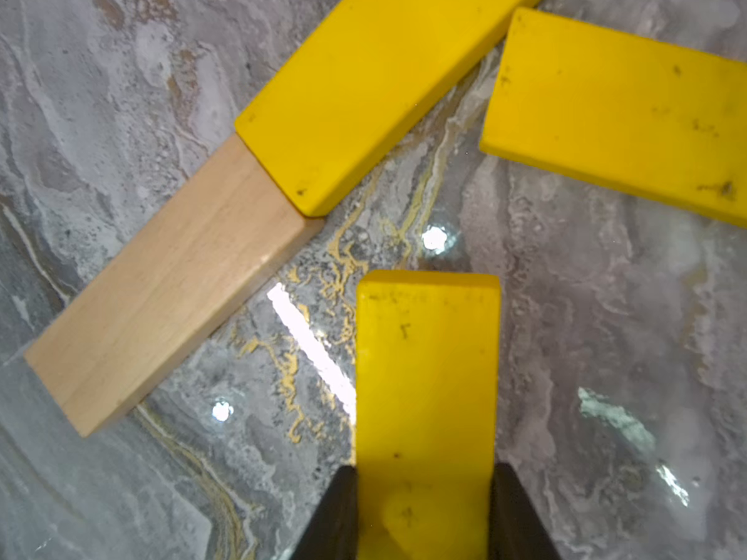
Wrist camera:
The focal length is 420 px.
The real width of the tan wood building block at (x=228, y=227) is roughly 31mm.
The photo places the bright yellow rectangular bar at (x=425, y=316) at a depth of 86mm.
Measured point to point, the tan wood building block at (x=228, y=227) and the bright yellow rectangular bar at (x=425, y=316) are 58mm apart.
